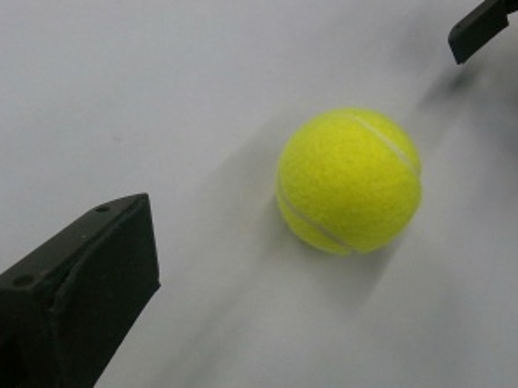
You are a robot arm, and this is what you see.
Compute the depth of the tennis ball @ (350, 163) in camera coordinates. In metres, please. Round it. ~0.15m
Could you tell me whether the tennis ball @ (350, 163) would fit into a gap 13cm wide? yes
